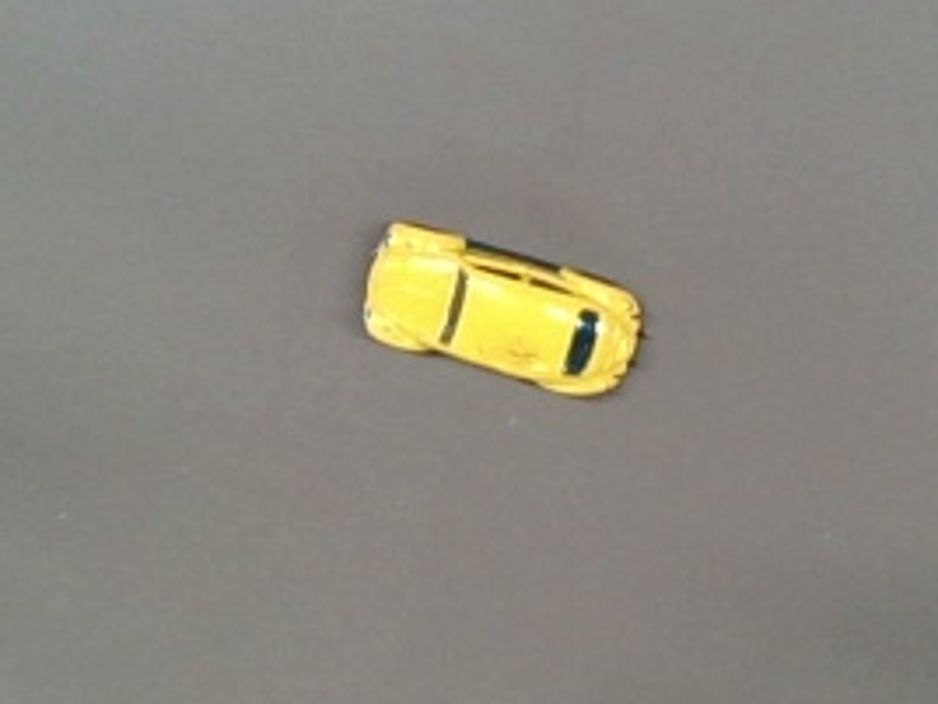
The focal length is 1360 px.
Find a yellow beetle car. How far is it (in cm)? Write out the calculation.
Pixel: (456, 295)
Edge pixels: (369, 275), (635, 349)
Span in pixels = sqrt((635 - 369)^2 + (349 - 275)^2) = 276 px
Actual span ≈ 10.7 cm
Distance from the camera = focal length * actual span / span in pixels = 1360 * 10.7 / 276 = 52.7 cm
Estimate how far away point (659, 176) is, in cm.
53.2
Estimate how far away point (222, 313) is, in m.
0.550
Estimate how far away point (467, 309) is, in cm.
51.1
